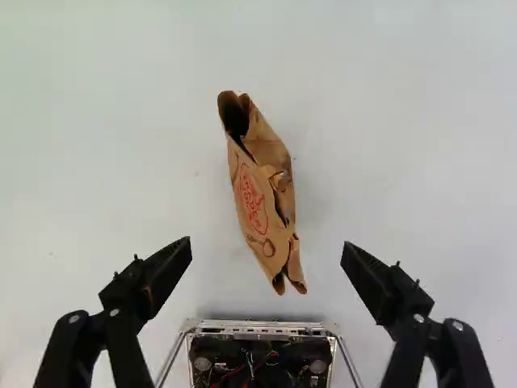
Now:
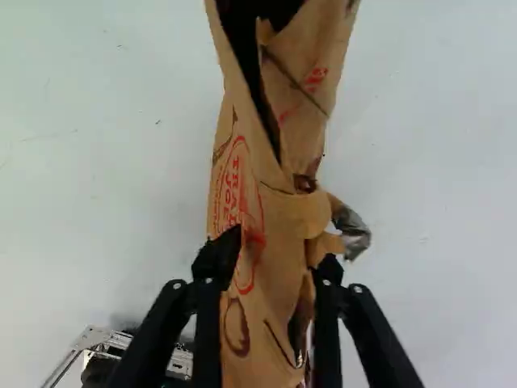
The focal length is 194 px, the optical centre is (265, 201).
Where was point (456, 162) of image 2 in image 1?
[382, 132]
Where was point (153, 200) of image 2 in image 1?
[205, 221]
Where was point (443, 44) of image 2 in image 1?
[339, 72]
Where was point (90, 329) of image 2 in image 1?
[187, 319]
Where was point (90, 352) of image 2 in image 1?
[191, 335]
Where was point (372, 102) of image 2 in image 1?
[312, 119]
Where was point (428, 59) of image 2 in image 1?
[334, 84]
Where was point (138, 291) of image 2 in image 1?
[210, 288]
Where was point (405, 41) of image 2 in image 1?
[316, 81]
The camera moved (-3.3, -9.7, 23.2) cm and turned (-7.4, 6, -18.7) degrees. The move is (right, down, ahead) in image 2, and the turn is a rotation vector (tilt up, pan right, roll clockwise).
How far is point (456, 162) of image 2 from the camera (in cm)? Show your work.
In image 1: (382, 132)
Lens distortion: small
With the camera's turn undone = (382, 132) rotated by (7.4, -6, 18.7) degrees = (379, 146)
Shift in x = 379 - 456 = -77 px
Pixels from centre = 379 - 265 = 114 px
Depth = (focal length * move right - pixels from centre * move ahead) / shift = (194 * (-3.3) - 114 * 23.2) / (-77) = (-640.2 - 2644.8) / (-77) = -3285 / (-77) = 42.7 cm
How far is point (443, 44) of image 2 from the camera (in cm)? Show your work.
In image 1: (339, 72)
Lens distortion: too large to triangulate
Estimated depth ~ 35.0 cm
